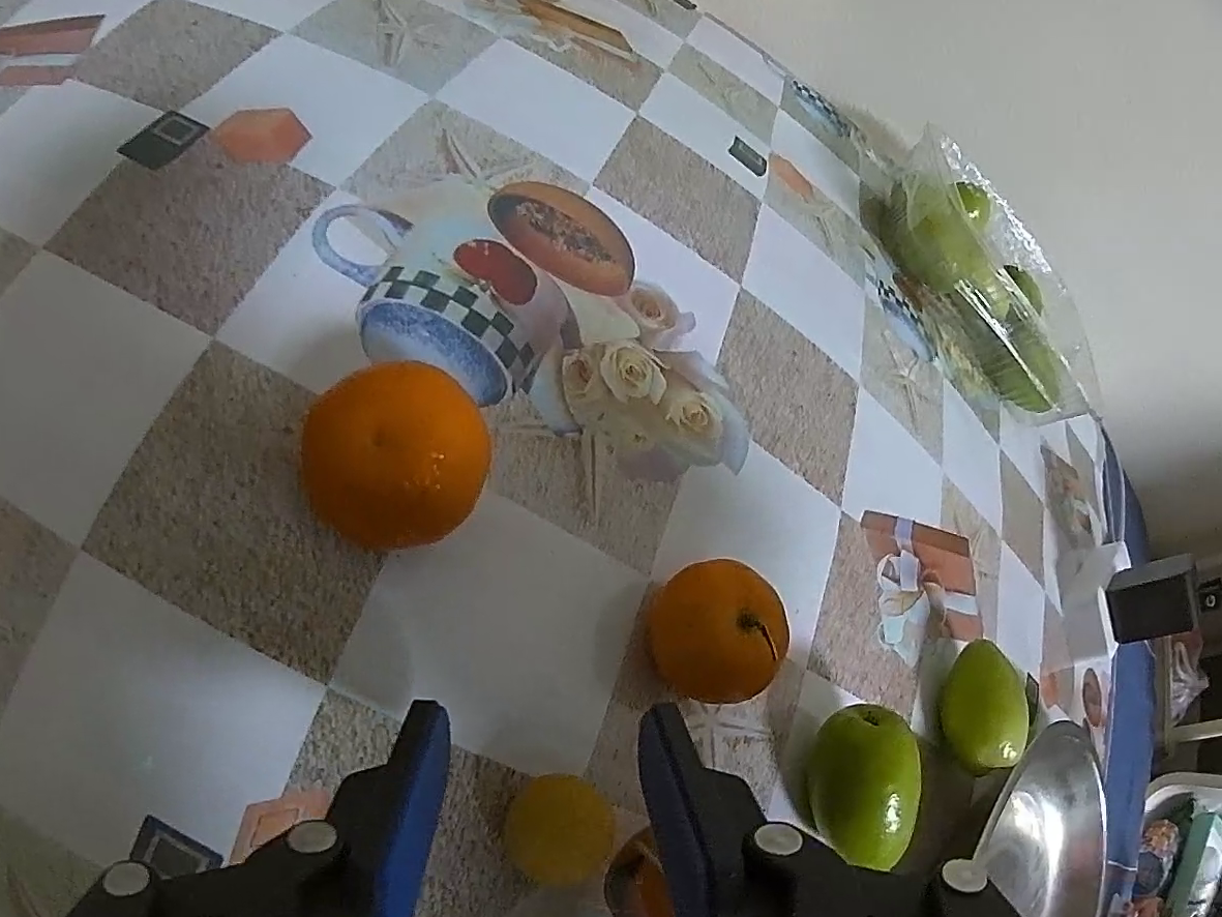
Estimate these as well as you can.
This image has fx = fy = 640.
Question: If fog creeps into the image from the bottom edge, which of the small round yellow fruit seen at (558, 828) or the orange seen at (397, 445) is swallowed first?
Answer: the small round yellow fruit

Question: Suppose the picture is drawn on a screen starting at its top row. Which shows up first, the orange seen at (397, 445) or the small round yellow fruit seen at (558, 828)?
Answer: the orange

